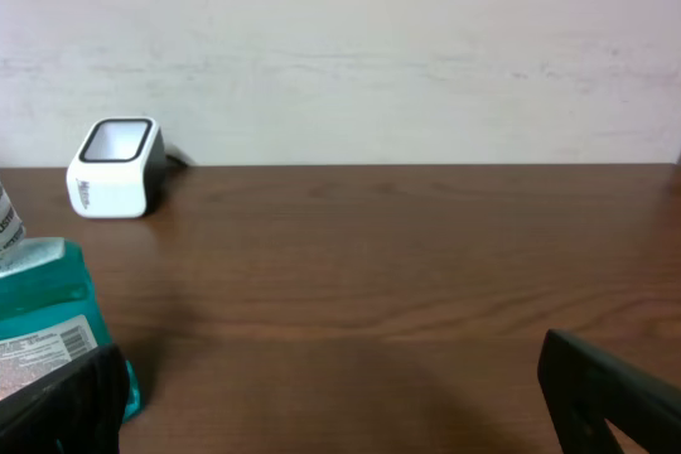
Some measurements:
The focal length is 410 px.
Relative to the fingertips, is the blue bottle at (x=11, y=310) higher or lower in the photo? The blue bottle at (x=11, y=310) is higher in the photo.
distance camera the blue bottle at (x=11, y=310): Close to 19.7 centimetres.
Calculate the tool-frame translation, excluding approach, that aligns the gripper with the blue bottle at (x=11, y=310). The gripper should go 15.2 centimetres to the left and 4.9 centimetres down.
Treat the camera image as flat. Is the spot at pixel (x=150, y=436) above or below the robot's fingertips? The spot at pixel (x=150, y=436) appears below the robot's fingertips in the camera image.
